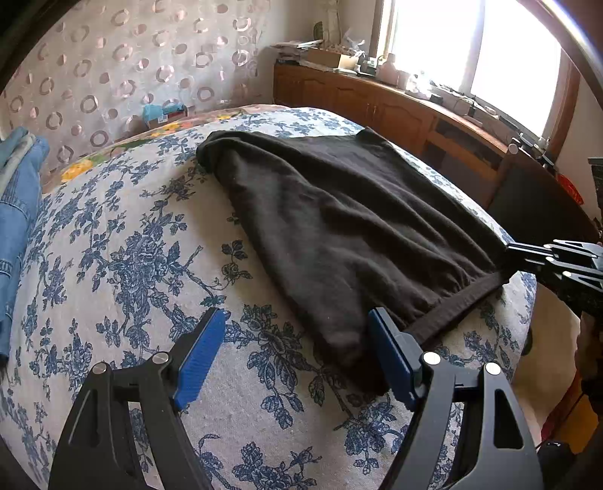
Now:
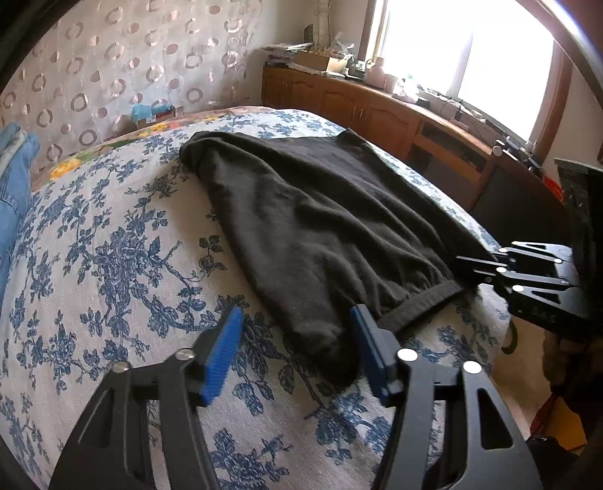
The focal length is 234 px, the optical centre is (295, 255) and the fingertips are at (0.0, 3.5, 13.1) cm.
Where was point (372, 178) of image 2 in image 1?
[395, 178]
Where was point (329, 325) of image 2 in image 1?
[360, 333]
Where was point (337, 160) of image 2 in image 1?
[358, 160]
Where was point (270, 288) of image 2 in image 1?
[300, 296]
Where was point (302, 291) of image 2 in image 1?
[333, 299]
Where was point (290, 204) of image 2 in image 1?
[314, 206]
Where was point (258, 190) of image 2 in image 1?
[281, 192]
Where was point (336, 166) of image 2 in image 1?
[358, 165]
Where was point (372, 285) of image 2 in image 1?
[404, 290]
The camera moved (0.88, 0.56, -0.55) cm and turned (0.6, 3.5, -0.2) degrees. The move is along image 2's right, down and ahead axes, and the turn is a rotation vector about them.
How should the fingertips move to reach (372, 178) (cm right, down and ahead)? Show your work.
In image 1: (395, 178)
Lens distortion: too large to triangulate
Estimated depth ≈ 23.5 cm
Right of the camera ≈ 8.4 cm
Down from the camera ≈ -8.3 cm
Offset = (right, down, depth) − fingertips = (8.4, -8.3, 23.5) − (0.0, 3.5, 13.1) = (8.4, -11.8, 10.4) cm
Is that point where the fingertips would close? no
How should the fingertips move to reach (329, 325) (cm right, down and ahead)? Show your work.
In image 1: (360, 333)
Lens distortion: too large to triangulate
Estimated depth ≈ 11.8 cm
Right of the camera ≈ 1.8 cm
Down from the camera ≈ 3.7 cm
Offset = (right, down, depth) − fingertips = (1.8, 3.7, 11.8) − (0.0, 3.5, 13.1) = (1.8, 0.2, -1.3) cm
Is that point where the fingertips would close? yes
